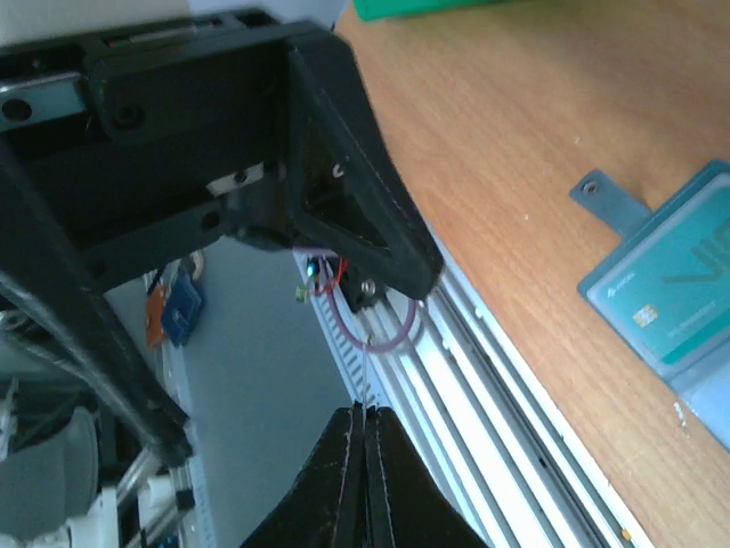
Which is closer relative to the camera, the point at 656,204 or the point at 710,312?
the point at 710,312

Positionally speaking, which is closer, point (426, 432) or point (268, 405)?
point (426, 432)

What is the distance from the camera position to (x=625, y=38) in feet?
0.949

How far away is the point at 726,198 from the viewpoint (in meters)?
0.228

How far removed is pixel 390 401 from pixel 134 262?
295mm

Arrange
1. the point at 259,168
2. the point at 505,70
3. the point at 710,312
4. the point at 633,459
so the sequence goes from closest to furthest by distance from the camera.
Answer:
the point at 259,168 < the point at 710,312 < the point at 633,459 < the point at 505,70

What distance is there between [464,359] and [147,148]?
0.282 meters

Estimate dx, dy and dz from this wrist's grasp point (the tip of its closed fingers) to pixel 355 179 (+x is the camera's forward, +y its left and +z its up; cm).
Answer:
(3.3, 0.2, 6.0)

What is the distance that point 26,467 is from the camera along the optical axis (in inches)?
57.50

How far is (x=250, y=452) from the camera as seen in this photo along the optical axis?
561mm

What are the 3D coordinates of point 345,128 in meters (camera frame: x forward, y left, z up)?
(0.124, 0.005, 0.039)

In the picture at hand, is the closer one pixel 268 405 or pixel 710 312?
pixel 710 312

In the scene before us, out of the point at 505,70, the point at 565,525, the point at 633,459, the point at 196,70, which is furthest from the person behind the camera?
the point at 505,70

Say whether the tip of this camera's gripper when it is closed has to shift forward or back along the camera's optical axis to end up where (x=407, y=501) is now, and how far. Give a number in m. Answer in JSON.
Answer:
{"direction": "back", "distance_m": 0.038}

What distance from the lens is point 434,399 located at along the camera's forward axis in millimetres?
364

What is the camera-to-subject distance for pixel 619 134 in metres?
0.284

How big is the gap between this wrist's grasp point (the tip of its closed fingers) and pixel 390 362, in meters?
0.312

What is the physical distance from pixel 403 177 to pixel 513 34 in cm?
14.8

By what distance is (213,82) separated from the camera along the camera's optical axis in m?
0.123

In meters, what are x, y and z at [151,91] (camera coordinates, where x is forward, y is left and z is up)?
(0.113, 0.054, 0.045)

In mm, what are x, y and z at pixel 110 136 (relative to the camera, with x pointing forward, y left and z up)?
(114, 65, 34)

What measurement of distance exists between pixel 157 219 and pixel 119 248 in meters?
0.014

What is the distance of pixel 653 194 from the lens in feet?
0.869

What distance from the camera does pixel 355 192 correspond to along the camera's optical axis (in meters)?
0.132

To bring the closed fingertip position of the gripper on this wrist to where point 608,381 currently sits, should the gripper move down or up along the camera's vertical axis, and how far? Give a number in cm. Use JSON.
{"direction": "down", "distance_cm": 3.4}

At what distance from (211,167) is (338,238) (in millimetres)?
49

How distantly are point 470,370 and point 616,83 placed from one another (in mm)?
222
